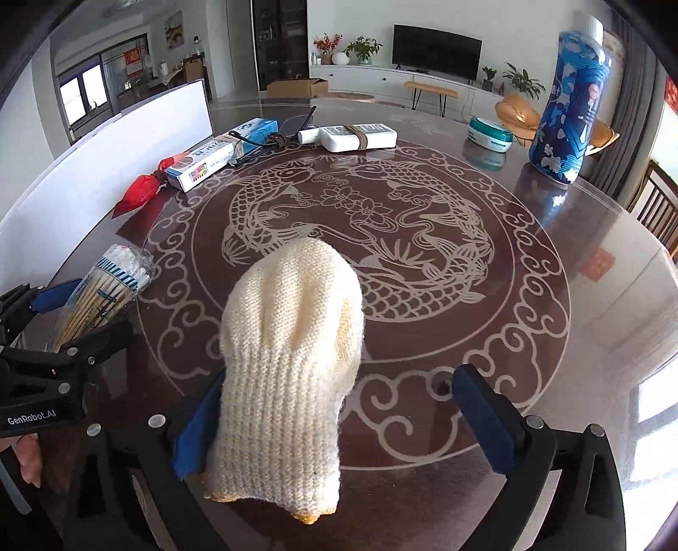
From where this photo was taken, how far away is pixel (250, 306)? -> 90 mm.
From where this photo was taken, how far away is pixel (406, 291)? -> 147 mm.
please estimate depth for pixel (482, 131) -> 284 mm.
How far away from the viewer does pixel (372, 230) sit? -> 177 mm.
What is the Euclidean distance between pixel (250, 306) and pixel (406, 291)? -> 90 mm.
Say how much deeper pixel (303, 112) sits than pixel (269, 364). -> 287 mm.
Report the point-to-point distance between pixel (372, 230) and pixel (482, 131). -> 281 mm.
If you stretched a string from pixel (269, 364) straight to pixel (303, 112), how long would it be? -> 440 mm.
